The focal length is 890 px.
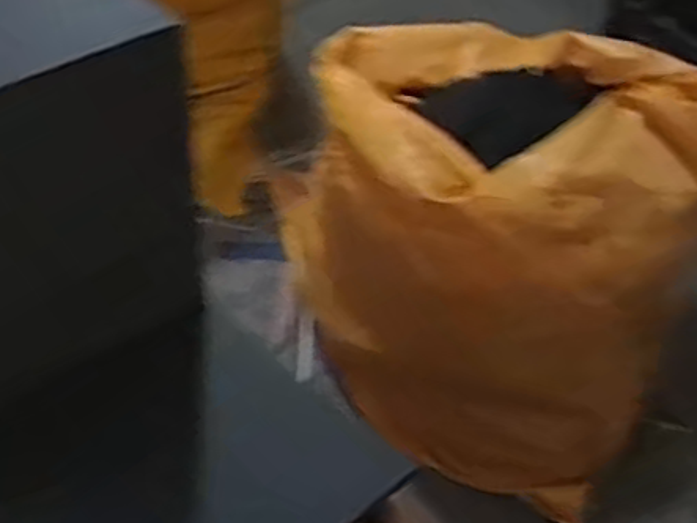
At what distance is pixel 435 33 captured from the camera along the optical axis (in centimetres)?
177.3

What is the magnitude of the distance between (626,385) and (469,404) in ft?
0.926

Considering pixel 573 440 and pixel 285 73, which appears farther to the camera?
pixel 285 73

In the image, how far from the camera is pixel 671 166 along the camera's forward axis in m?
1.564

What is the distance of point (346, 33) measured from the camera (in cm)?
178.0

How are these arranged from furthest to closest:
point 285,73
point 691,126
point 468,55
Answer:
point 285,73 > point 468,55 > point 691,126

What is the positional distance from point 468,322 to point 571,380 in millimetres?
219

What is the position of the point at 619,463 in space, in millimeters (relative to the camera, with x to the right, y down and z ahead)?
(495, 370, 1653)

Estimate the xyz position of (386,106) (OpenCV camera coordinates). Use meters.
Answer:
(0.065, -0.267, 1.529)

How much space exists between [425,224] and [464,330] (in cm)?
21.9

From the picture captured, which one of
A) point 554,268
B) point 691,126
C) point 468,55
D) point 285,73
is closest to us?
point 554,268

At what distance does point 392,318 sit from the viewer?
1528 mm

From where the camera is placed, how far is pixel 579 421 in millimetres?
1598

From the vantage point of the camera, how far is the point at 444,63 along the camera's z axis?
6.057 ft

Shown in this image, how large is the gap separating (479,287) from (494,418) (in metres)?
0.264

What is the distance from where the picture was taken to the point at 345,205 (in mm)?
1527

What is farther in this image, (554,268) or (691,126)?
(691,126)

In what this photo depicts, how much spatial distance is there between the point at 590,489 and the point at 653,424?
0.164m

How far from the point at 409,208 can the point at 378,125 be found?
182 mm

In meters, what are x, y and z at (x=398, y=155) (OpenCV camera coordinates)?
(0.085, -0.180, 1.506)

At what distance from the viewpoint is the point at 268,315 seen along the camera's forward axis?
1.874m

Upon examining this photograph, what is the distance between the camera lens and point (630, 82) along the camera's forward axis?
173.7 cm

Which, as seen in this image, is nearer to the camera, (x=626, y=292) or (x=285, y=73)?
(x=626, y=292)
